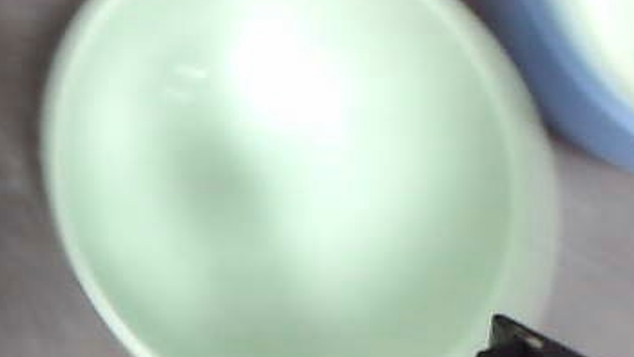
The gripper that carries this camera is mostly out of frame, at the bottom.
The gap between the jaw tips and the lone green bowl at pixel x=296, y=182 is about 139 mm.
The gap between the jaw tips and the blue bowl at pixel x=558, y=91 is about 189 mm.
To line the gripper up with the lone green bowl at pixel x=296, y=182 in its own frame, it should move 28 mm to the right and 22 mm down.
